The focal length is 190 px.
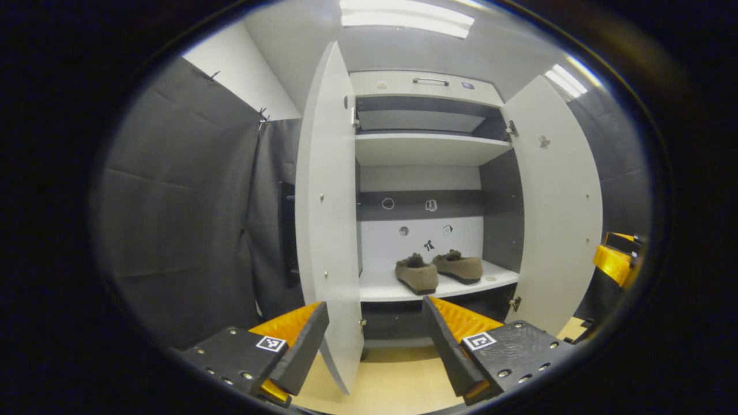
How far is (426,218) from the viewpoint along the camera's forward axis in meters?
0.726

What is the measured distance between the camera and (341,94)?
0.979 ft

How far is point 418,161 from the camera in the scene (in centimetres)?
68.1

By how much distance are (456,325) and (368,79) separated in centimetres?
71.4

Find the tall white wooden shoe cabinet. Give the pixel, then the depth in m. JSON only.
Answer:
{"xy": [426, 150], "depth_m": 0.560}

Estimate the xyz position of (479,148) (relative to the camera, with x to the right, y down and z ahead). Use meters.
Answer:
(0.357, -0.226, 0.495)

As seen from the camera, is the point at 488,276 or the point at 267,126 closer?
the point at 488,276

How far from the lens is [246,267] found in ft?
3.019

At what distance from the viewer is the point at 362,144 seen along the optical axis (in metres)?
0.532

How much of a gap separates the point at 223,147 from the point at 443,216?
4.069 ft

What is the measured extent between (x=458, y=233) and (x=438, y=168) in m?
0.329

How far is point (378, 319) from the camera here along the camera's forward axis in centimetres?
56.8

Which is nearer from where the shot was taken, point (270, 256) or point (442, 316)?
point (442, 316)

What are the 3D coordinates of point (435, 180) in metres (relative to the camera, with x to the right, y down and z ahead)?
(0.268, -0.136, 0.725)

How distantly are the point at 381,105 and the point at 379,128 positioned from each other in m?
0.186

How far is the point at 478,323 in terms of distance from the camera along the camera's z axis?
3.32 inches

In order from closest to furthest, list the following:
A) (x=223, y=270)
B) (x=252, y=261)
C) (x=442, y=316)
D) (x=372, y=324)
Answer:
(x=442, y=316)
(x=372, y=324)
(x=223, y=270)
(x=252, y=261)

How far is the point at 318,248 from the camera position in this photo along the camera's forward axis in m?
0.190
